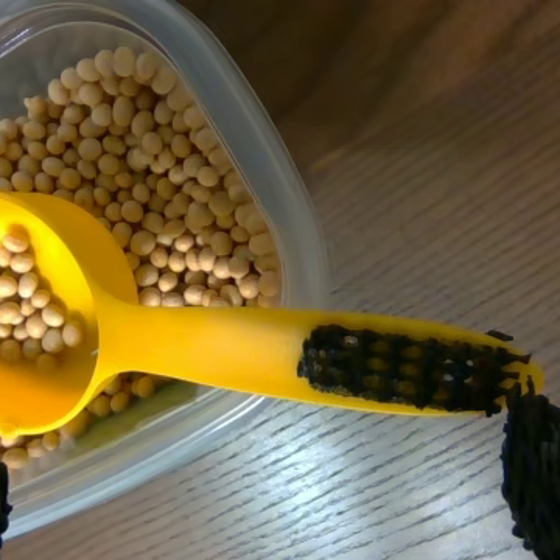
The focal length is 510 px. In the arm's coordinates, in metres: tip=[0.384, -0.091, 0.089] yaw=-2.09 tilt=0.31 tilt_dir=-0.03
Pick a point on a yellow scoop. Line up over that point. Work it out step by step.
Yellow scoop: at (224, 347)
Spot straight below the gripper: (253, 399)
Offset right in the picture ≈ -0.006 m
Offset up in the picture ≈ 0.015 m
Picture right, in the arm's axes = (cos(yaw), sin(yaw)) = (cos(-2.09), sin(-2.09)) = (-0.496, -0.868)
Picture up, in the arm's axes = (-sin(yaw), cos(yaw)) = (0.868, -0.496)
Move = offset right × picture right + offset up × picture up = -0.006 × (-0.496, -0.868) + 0.015 × (0.868, -0.496) = (0.016, -0.002) m
Goal = tip + move = (0.384, -0.091) + (0.016, -0.002) = (0.400, -0.093) m
Distance to move = √(0.016² + (-0.002)²) = 0.016 m
Already lined up (within 0.02 m)? 0.016 < 0.02, so yes
